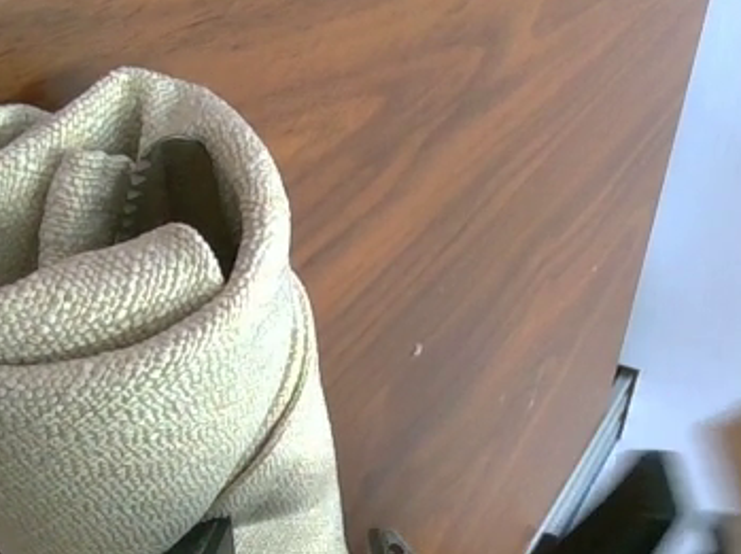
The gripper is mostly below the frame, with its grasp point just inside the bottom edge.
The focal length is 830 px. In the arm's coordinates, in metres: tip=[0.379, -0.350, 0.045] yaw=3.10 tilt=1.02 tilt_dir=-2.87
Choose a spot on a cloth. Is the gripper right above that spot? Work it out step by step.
Cloth: pixel (107, 395)
Going straight down, the gripper lands at: (278, 532)
Offset right in the image ≈ -0.035 m
Offset up in the image ≈ 0.050 m
Image right, in the arm's axes = (cos(yaw), sin(yaw)) = (cos(3.10), sin(3.10)) = (-0.999, 0.042)
Image up, in the arm's axes = (-sin(yaw), cos(yaw)) = (-0.042, -0.999)
Move = offset right * image right + offset up * image up = -0.035 * (-0.999, 0.042) + 0.050 * (-0.042, -0.999) = (0.033, -0.051) m
Target = tip + move = (0.379, -0.350) + (0.033, -0.051) = (0.412, -0.401) m
Length of the move = sqrt(0.033^2 + (-0.051)^2) = 0.061 m
Lined up (within 0.02 m)? 0.061 >= 0.02, so no
